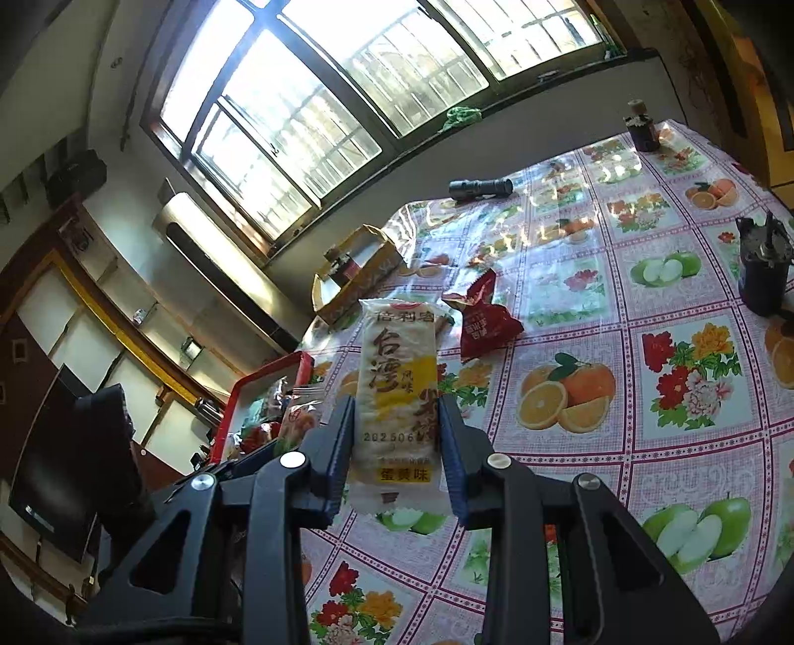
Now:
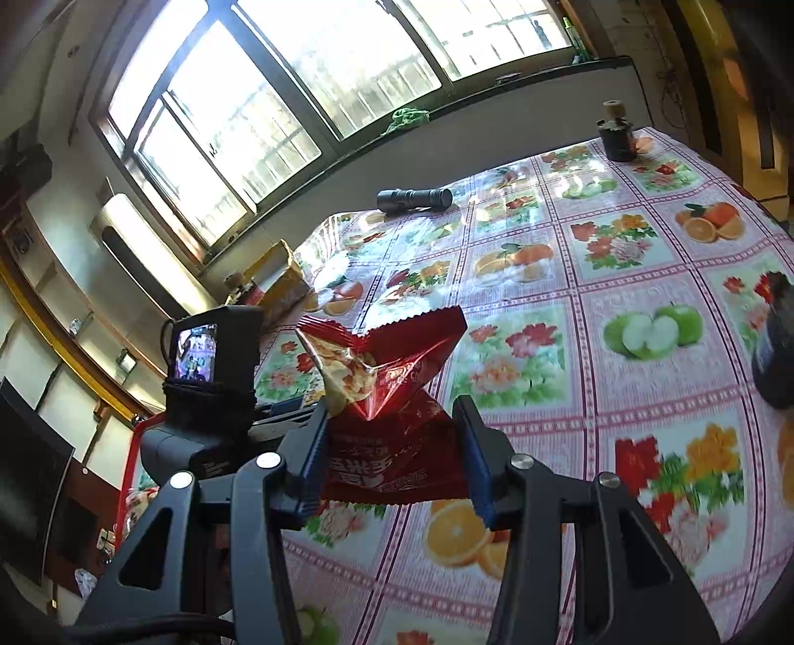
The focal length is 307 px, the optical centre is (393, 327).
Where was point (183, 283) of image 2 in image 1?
[249, 274]
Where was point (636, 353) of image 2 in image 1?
[652, 282]
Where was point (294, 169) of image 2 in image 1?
[356, 166]
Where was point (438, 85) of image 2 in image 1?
[486, 84]
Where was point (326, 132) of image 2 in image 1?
[385, 130]
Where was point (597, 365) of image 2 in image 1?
[627, 292]
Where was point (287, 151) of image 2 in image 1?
[347, 149]
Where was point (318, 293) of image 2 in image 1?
[409, 262]
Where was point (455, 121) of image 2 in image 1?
[505, 118]
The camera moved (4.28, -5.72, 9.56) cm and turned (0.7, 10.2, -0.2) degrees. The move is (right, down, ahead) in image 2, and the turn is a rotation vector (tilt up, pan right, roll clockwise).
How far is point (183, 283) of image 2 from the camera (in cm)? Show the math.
Match in image 1: (249, 274)
Lens distortion: too large to triangulate
Estimated depth ≈ 161.9 cm
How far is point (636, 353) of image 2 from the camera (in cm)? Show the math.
Match in image 1: (652, 282)
Lens distortion: too large to triangulate
Estimated depth ≈ 16.2 cm
